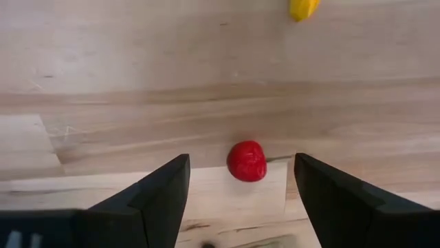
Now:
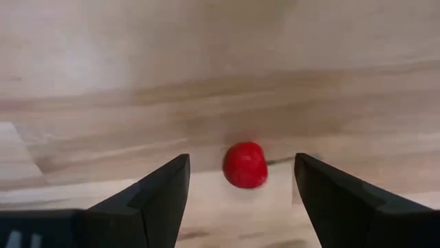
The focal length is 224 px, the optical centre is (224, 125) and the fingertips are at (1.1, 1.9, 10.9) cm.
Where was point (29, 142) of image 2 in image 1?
[52, 134]
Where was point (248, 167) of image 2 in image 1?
[249, 163]
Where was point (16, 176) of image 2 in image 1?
[36, 165]
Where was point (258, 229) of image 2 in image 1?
[255, 222]
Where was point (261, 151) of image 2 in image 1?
[261, 149]
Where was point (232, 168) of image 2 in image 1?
[235, 163]
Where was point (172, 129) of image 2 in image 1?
[182, 127]
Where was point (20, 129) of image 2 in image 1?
[46, 122]
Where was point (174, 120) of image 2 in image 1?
[184, 119]
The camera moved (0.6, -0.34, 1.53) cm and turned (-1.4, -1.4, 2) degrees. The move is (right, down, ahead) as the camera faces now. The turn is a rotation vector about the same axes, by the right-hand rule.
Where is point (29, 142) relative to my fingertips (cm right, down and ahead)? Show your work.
In image 1: (52, 134)
Lens distortion: small
Corrected for the turn = (52, 134) rotated by (1.4, 1.4, -2) degrees = (61, 134)
Shift in x = 61 − 29 = 32 px
Pixels from centre = 61 − 224 = -163 px
Depth = (focal length × move right − pixels from centre × move ahead) / shift = (224 × 0.6 − (-163) × 1.53) / 32 = (134.4 − (-249.39)) / 32 = 383.79 / 32 = 12.0 cm
Right of the camera ≈ -10.7 cm
Down from the camera ≈ 0.9 cm
From the fingertips = (right, down, depth) − fingertips = (-10.7, 0.9, 12.0) − (1.1, 1.9, 10.9) = (-11.8, -1.0, 1.1) cm
Between the fingers? no
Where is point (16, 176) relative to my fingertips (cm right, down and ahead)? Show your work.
In image 1: (36, 165)
Lens distortion: small
Corrected for the turn = (36, 165) rotated by (1.4, 1.4, -2) degrees = (47, 165)
Shift in x = 47 − 16 = 31 px
Pixels from centre = 47 − 224 = -177 px
Depth = (focal length × move right − pixels from centre × move ahead) / shift = (224 × 0.6 − (-177) × 1.53) / 31 = (134.4 − (-270.81)) / 31 = 405.21 / 31 = 13.1 cm
Right of the camera ≈ -12.4 cm
Down from the camera ≈ 3.0 cm
From the fingertips = (right, down, depth) − fingertips = (-12.4, 3.0, 13.1) − (1.1, 1.9, 10.9) = (-13.5, 1.1, 2.2) cm
Between the fingers? no
